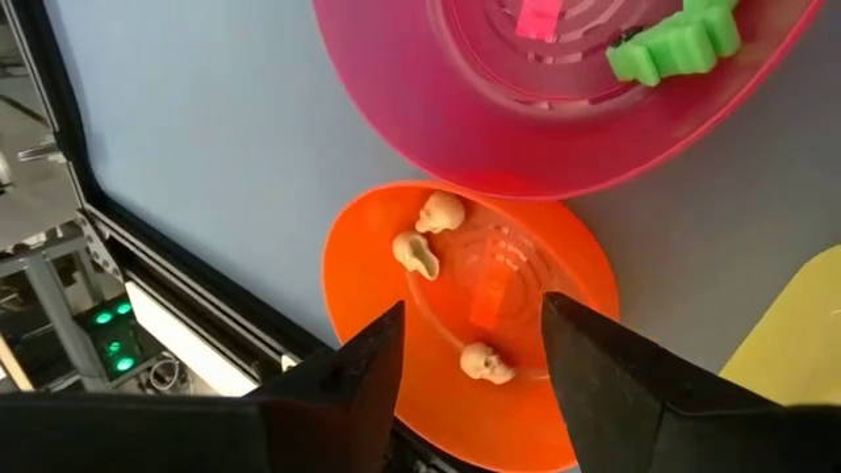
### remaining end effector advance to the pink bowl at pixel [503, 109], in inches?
2.2 inches

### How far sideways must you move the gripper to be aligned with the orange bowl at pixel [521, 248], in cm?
Right: 2.8 centimeters

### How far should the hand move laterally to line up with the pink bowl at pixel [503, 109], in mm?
Right: 17 millimeters

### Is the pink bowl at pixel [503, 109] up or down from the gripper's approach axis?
Up

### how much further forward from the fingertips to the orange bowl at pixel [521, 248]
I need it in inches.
2.4 inches

